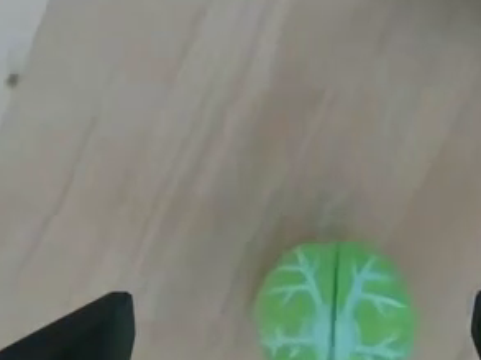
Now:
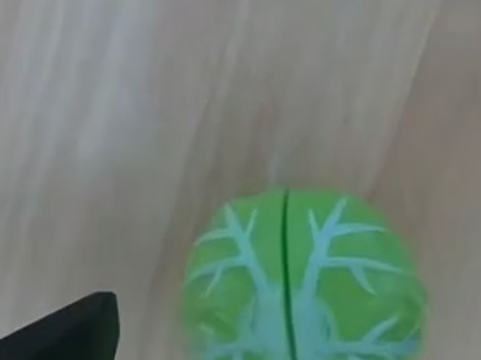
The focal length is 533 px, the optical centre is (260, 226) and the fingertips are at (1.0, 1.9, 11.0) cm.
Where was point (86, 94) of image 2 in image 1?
[205, 154]
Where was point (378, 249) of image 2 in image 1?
[392, 291]
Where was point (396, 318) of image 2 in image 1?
[397, 336]
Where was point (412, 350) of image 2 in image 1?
[407, 349]
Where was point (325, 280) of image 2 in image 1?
[358, 306]
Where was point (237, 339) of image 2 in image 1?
[297, 336]
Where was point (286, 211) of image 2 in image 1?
[338, 257]
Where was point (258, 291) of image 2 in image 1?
[315, 308]
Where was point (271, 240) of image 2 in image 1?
[327, 276]
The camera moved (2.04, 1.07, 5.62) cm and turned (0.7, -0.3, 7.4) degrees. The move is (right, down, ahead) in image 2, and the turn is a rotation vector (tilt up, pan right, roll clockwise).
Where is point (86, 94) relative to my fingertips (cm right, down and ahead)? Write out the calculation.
In image 1: (205, 154)
Lens distortion: small
Corrected for the turn = (205, 154) rotated by (-0.7, 0.3, -7.4) degrees = (200, 168)
Disparity in x = 200 - 86 = 114 px
Pixels from centre = 200 - 260 = -60 px
Depth = (focal length * move right - pixels from centre * move ahead) / disparity = (533 * 2.04 - (-60) * 5.62) / 114 = (1087.32 - (-337.2)) / 114 = 1424.52 / 114 = 12.5 cm
Right of the camera = (x - centre x) * depth / focal length = (86 - 260) * 12.5 / 533 = -4.1 cm
Down from the camera = (y - centre y) * depth / focal length = (94 - 226) * 12.5 / 533 = -3.1 cm
From the fingertips = (right, down, depth) - fingertips = (-4.1, -3.1, 12.5) - (1.0, 1.9, 11.0) = (-5.1, -5.0, 1.5) cm
Is that point where the fingertips would close? no
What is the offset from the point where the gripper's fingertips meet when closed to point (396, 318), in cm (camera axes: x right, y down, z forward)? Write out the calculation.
In image 1: (397, 336)
Lens distortion: small, but the parallax is too slight for a reliable depth
Depth by eye ~ 9.6 cm
Right of the camera = (x - centre x) * depth / focal length = (396 - 260) * 9.6 / 533 = 2.4 cm
Down from the camera = (y - centre y) * depth / focal length = (318 - 226) * 9.6 / 533 = 1.7 cm
From the fingertips = (right, down, depth) - fingertips = (2.4, 1.7, 9.6) - (1.0, 1.9, 11.0) = (1.4, -0.2, -1.4) cm
Is that point where the fingertips would close? yes
